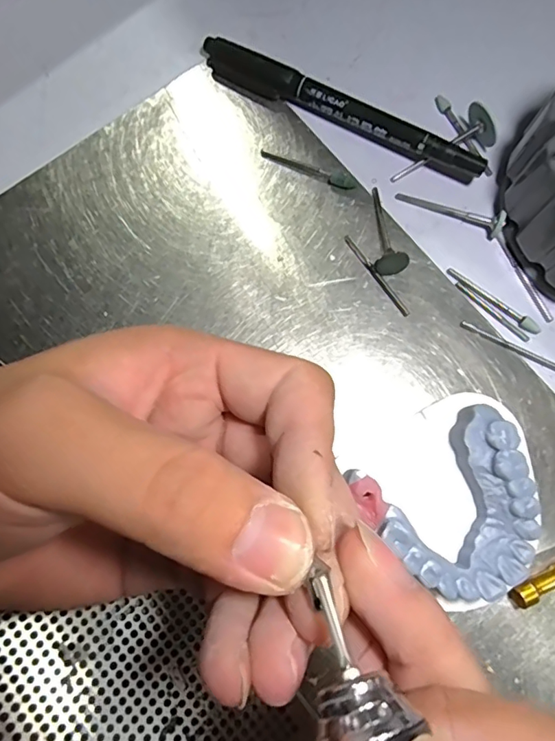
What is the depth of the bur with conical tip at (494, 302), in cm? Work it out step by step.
Opposite edges: (451, 268), (538, 333)
Physical size across the line of sight ≈ 4.6 cm
Size in pixels = sqrt((538 - 451)^2 + (333 - 268)^2) = 109 px
Focal length ≈ 500 px
Depth = focal length * physical size / size in pixels = 500 * 4.6 / 109 = 21.1 cm
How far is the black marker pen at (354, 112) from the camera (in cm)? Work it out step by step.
Opposite edges: (203, 51), (485, 172)
Physical size across the line of sight ≈ 13.7 cm
Size in pixels = sqrt((485 - 203)^2 + (172 - 51)^2) = 307 px
Depth = focal length * physical size / size in pixels = 500 * 13.7 / 307 = 22.3 cm
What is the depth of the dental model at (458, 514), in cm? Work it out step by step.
Opposite edges: (405, 423), (529, 575)
Physical size across the line of sight ≈ 7.0 cm
Size in pixels = sqrt((529 - 405)^2 + (575 - 423)^2) = 196 px
Depth = focal length * physical size / size in pixels = 500 * 7.0 / 196 = 17.9 cm
